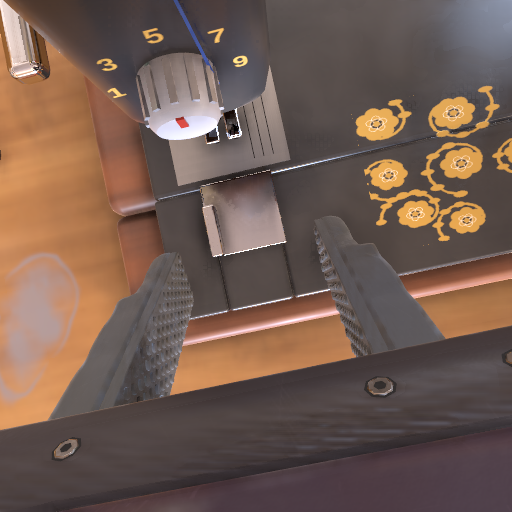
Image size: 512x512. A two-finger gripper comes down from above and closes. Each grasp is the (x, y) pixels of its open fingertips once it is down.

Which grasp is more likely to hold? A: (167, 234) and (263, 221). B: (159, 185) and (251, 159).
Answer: A

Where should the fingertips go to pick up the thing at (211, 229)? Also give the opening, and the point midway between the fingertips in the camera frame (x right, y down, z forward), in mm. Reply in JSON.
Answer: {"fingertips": [[187, 237], [242, 225]], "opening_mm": 29, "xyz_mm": [-21, -13, 226]}

